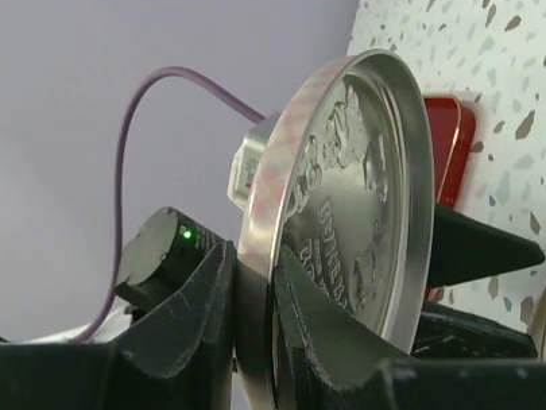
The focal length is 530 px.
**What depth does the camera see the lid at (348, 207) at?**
198 mm

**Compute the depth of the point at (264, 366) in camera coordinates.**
124 mm

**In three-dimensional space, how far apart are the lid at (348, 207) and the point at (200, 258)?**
150 mm

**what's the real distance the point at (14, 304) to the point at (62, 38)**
441 mm

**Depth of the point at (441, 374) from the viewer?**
33 mm

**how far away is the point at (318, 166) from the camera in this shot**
180 mm

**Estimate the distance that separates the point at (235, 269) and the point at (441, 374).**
96 mm

